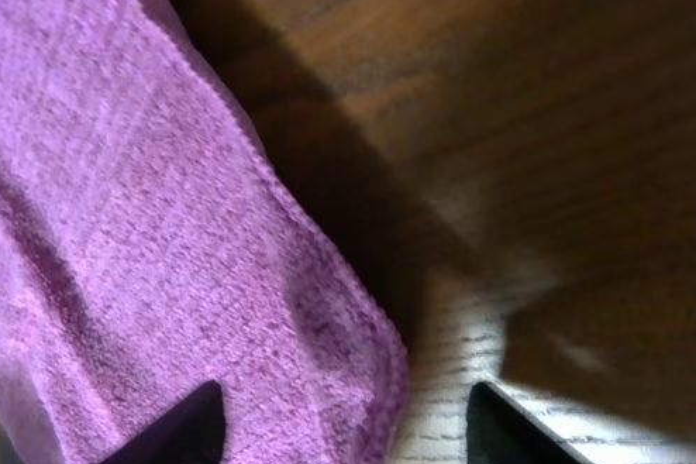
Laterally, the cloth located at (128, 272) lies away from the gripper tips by 7.8 cm left.
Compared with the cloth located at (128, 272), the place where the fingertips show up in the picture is lower.
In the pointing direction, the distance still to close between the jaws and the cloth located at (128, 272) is 7.4 cm.
